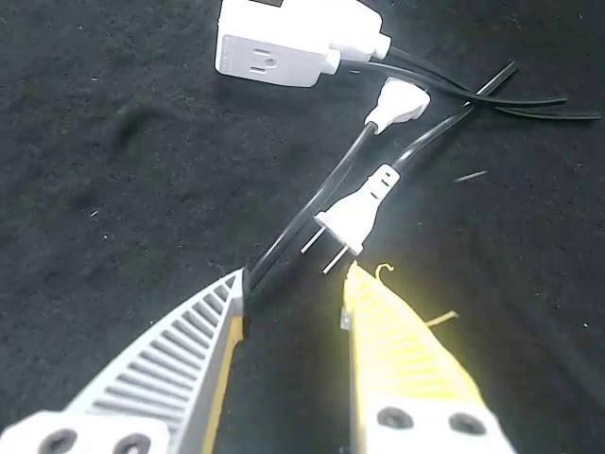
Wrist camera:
<question>Say how far pixel [41, 198] is from pixel [589, 50]. In centimeters, please.</question>
<answer>30.7</answer>
<question>Length of the straight line joining pixel [307, 26] and pixel [87, 113]? In centimeters, please.</question>
<answer>10.1</answer>
<question>the depth at pixel [546, 392]? In centimeters, please.</question>
<answer>18.0</answer>
<question>Length of the straight line joining pixel [546, 392] and pixel [592, 52]? In centimeters, please.</question>
<answer>20.5</answer>
